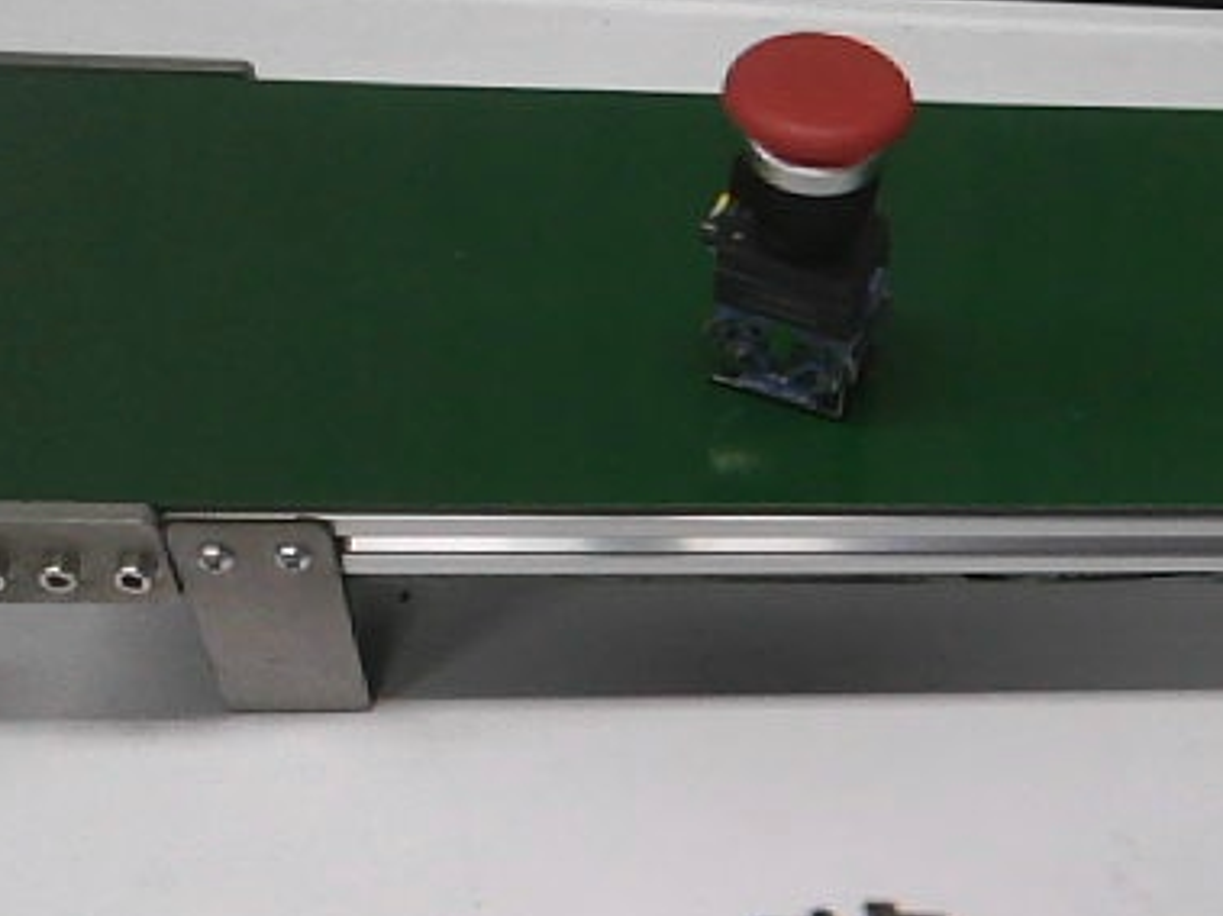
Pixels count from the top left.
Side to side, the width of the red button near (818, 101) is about thirty-six millimetres.
